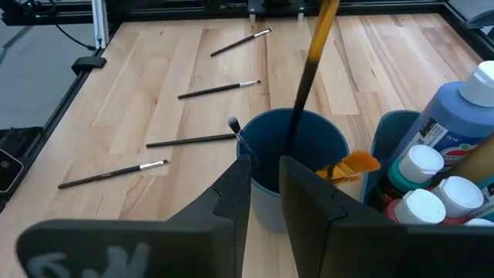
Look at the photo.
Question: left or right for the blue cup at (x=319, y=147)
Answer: right

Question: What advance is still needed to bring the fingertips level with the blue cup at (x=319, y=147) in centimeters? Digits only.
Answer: 11.0

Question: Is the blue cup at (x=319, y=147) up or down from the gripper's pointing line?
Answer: down

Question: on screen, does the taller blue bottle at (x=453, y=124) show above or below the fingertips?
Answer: Above

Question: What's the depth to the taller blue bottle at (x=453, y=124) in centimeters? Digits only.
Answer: 19.3

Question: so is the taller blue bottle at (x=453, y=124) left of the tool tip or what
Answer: No

